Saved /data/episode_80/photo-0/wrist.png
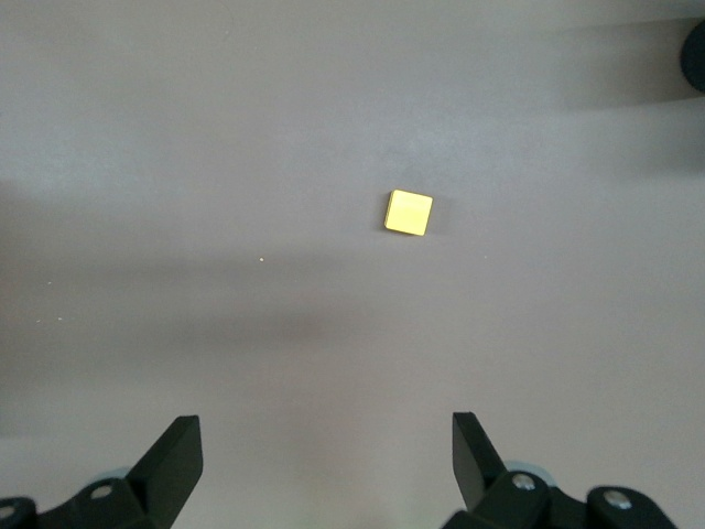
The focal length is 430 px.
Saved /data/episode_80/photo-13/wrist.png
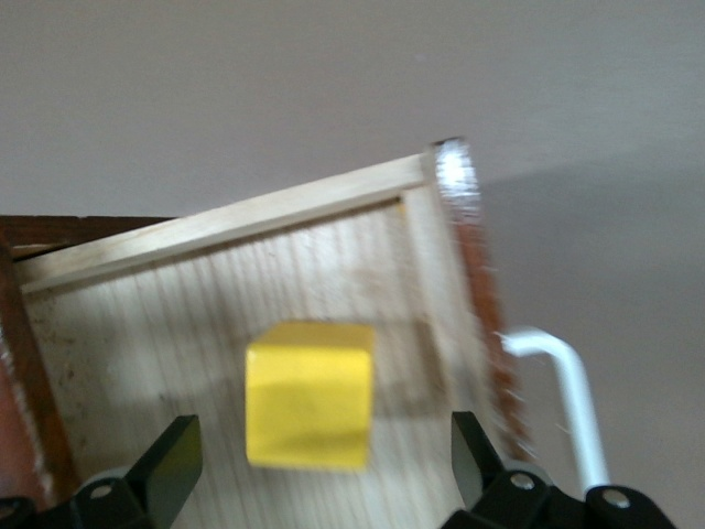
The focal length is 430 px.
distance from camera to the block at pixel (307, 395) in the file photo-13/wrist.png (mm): 153
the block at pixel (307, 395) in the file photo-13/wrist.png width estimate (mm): 47
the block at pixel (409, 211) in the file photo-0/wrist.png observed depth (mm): 549
